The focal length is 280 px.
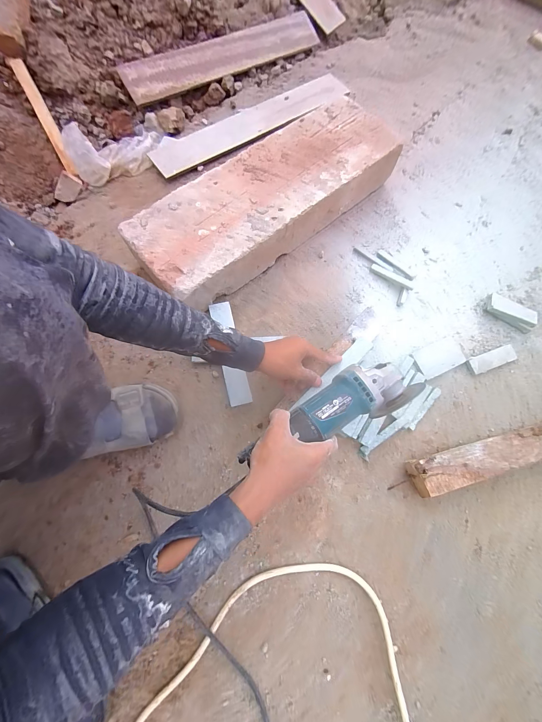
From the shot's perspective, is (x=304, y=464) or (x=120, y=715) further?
(x=120, y=715)

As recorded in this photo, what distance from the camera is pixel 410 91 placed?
0.821 m

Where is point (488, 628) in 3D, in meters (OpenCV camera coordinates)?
(0.329, 0.403, 0.417)

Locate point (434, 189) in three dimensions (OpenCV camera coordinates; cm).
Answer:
(41.3, -43.4, 70.1)

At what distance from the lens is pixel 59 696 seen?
189mm

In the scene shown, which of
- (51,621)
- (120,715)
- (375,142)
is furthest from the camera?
(375,142)

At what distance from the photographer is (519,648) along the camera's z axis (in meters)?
0.411

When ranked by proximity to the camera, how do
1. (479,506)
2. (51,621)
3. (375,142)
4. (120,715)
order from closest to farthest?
(51,621) → (120,715) → (479,506) → (375,142)

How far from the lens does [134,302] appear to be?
1.038ft

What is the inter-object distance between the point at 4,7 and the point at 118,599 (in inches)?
42.77

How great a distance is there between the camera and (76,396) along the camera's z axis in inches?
8.56

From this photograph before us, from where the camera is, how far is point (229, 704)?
37.9cm

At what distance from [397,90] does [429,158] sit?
295 millimetres

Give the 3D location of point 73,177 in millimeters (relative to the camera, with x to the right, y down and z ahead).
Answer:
(-464, -432, 650)

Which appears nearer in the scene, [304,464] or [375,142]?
[304,464]

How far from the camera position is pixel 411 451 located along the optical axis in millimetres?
497

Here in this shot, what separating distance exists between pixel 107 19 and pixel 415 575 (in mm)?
1394

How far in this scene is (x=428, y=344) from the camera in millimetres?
561

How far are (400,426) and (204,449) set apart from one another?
1.140 feet

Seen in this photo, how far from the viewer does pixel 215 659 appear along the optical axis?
1.287ft

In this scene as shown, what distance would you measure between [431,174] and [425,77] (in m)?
0.403

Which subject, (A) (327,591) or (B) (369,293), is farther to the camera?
(B) (369,293)

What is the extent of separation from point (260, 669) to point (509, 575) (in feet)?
1.347
